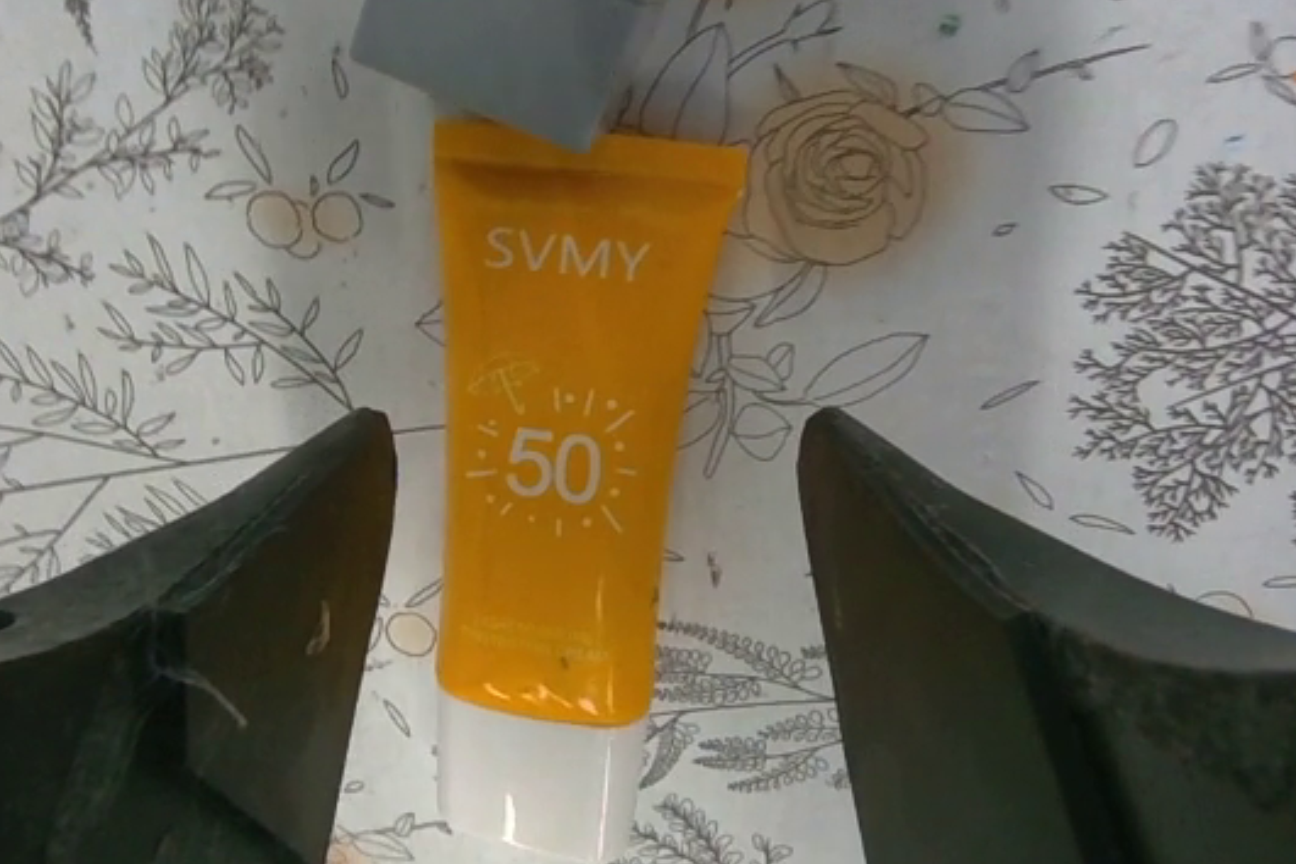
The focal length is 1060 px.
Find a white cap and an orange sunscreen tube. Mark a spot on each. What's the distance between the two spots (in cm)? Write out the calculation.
White cap: at (535, 777), depth ~ 16.9 cm
Orange sunscreen tube: at (579, 230), depth ~ 14.9 cm
Gap across the image ~ 8.7 cm
Depth gap = 16.9 - 14.9 = 2.0 cm
Distance = sqrt(gap across the image**2 + depth gap**2) = sqrt(8.7**2 + 2.0**2) = 8.9 cm
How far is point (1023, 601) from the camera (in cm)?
7.9
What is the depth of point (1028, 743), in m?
0.069
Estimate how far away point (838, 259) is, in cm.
15.9
